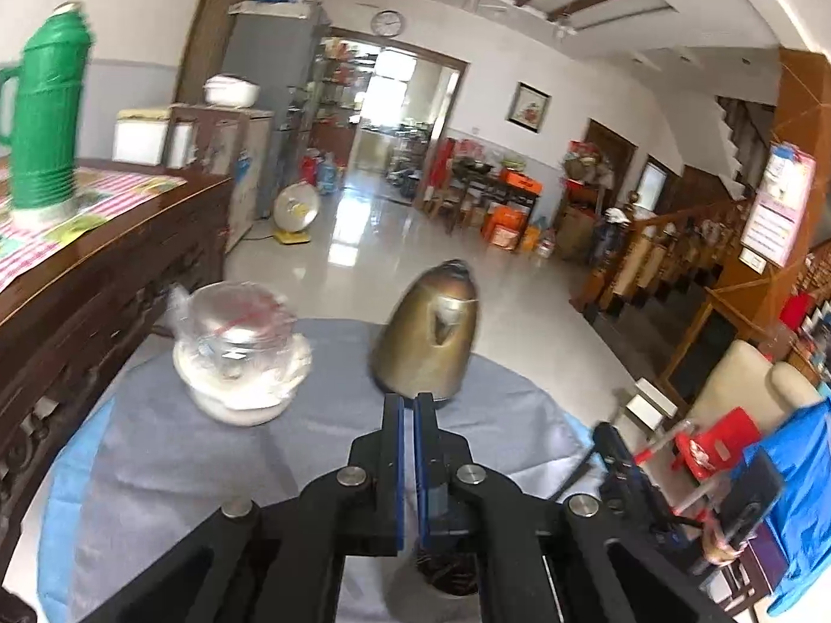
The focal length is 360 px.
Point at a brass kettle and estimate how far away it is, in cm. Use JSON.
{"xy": [424, 349], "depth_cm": 54.2}
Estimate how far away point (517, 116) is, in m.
3.970
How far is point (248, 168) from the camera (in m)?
2.024
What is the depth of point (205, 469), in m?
0.365
